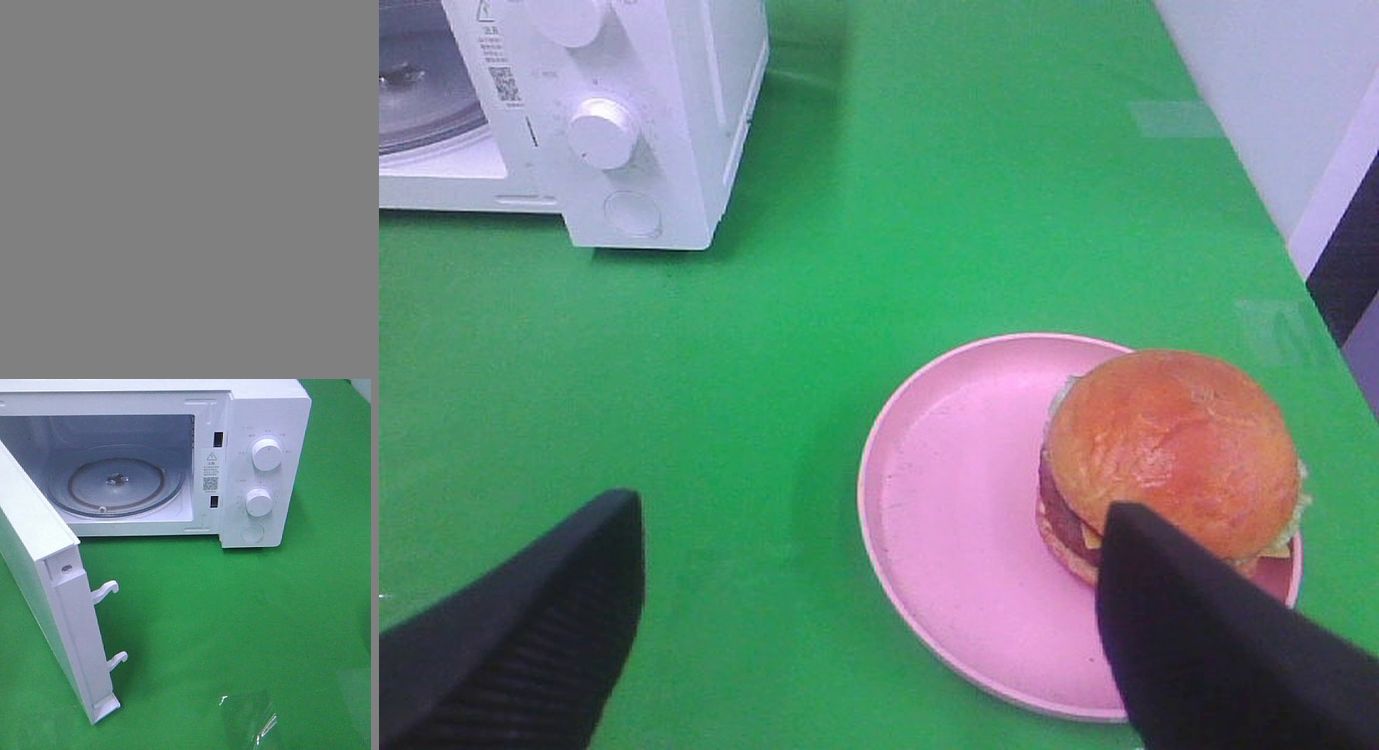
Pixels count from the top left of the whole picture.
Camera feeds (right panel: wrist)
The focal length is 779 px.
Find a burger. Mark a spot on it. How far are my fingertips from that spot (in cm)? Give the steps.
Where the fingertips would meet: pixel (880, 551), depth ~ 12.0 cm
Burger: pixel (1175, 454), depth ~ 31.5 cm
Ahead = object depth - fingertip depth = 31.5 - 12.0 = 19.5 cm
Right of the fingertips ~ 11.8 cm
Down from the fingertips ~ 1.1 cm
Distance = sqrt(ahead**2 + right**2 + down**2) = sqrt(19.5**2 + 11.8**2 + 1.1**2) = 22.8 cm
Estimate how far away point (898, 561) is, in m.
0.379
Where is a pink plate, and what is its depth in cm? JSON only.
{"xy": [958, 517], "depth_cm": 39.4}
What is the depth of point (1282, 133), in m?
0.556
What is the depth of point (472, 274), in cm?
52.4
